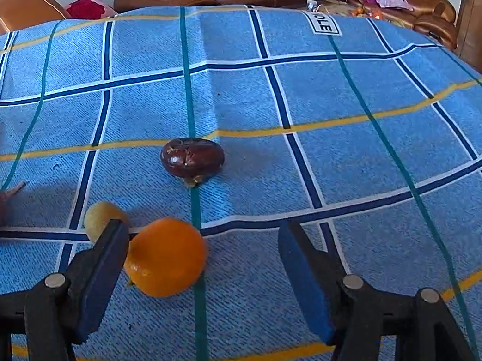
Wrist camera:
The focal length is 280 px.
Please work out how wide the dark brown fruit at [189, 159] is. Give it in cm.
Answer: 3.5 cm
Give the depth of the dark brown fruit at [189, 159] relative to the camera. Give it in cm.
Answer: Roughly 16.7 cm.
Can you tell how far the orange at [166, 256] is from the camera? Give it in cm.
Answer: About 11.5 cm from the camera.
Distance, the dark brown fruit at [189, 159] to the blue checked cloth at [354, 127]? Give it in cm.
Answer: roughly 13.6 cm
how far away is the orange at [166, 256] from the small yellow fruit at [97, 217]
Give it in cm.
Answer: Looks like 5.2 cm.
